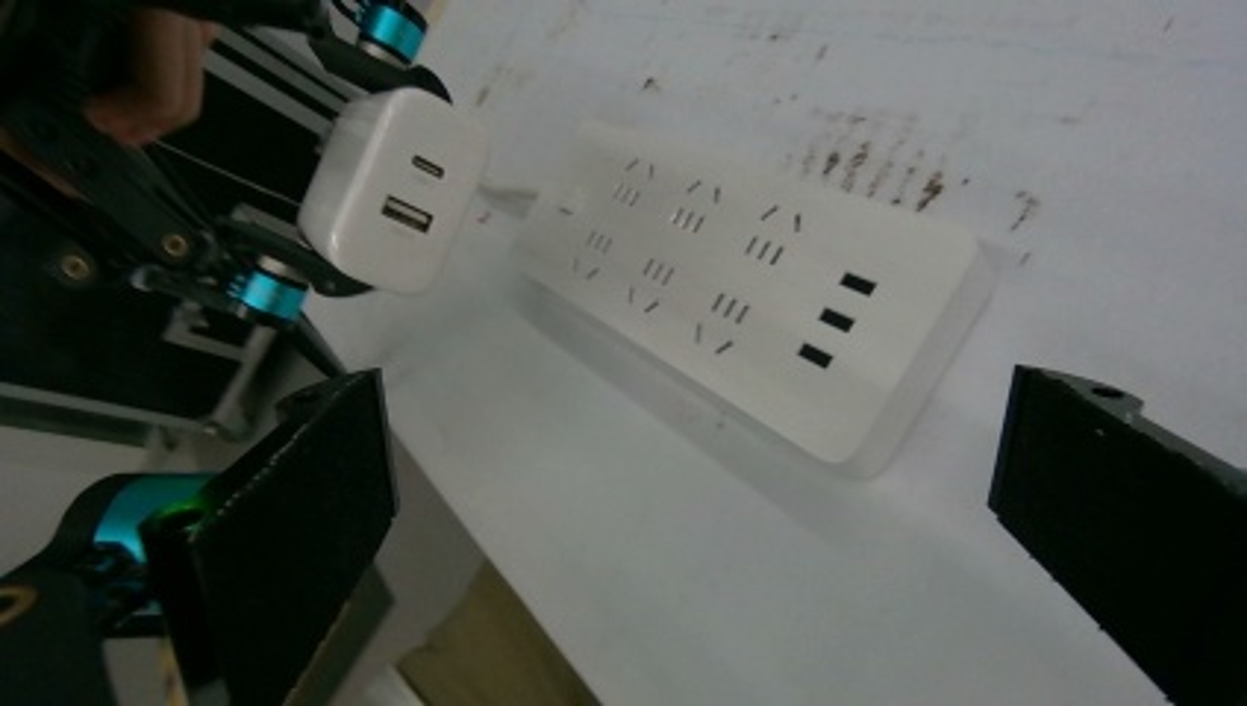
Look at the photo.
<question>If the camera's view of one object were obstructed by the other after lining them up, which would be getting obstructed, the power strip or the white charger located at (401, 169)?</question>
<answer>the power strip</answer>
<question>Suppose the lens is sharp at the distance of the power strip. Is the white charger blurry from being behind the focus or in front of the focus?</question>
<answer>in front of the focus</answer>
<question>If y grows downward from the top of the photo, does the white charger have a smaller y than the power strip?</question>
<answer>yes</answer>
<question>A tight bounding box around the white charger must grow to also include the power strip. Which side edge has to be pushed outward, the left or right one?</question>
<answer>right</answer>
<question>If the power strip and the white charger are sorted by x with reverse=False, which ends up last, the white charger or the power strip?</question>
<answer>the power strip</answer>
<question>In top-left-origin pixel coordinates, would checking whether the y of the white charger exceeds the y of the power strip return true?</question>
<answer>no</answer>
